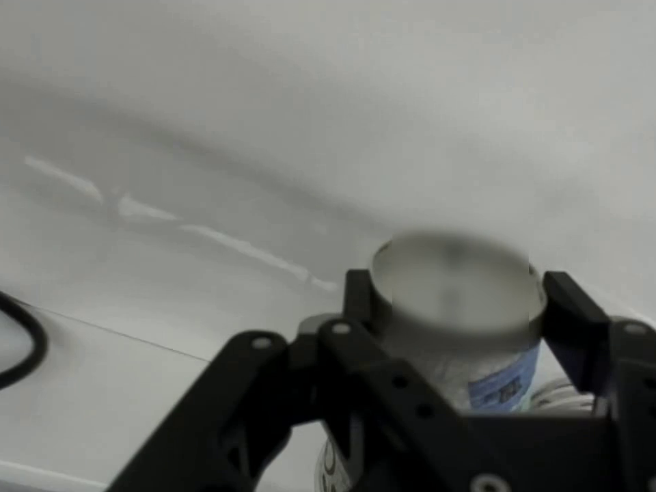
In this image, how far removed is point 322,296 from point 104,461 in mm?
166

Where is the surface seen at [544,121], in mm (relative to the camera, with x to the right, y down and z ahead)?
(107, -62, 242)

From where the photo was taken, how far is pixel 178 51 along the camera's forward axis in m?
0.236

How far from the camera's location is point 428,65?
0.230 metres

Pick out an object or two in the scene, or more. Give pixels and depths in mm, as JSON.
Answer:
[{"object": "pale cup", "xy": [441, 369], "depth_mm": 144}]

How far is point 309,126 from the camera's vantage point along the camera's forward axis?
255mm

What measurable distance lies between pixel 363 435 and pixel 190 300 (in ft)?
0.862

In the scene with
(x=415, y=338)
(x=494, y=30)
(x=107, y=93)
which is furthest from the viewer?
(x=107, y=93)

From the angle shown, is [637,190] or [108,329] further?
[108,329]

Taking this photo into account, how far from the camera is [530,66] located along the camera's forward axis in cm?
22.6

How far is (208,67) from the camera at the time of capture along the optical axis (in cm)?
24.0

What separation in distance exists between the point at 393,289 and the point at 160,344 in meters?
0.270

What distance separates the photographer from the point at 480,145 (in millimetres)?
253

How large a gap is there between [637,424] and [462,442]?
0.031 meters

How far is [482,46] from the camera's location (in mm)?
222

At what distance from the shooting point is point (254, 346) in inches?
4.48

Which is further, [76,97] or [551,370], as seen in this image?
[551,370]

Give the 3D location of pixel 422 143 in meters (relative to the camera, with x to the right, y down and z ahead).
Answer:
(0.049, -0.053, 0.255)
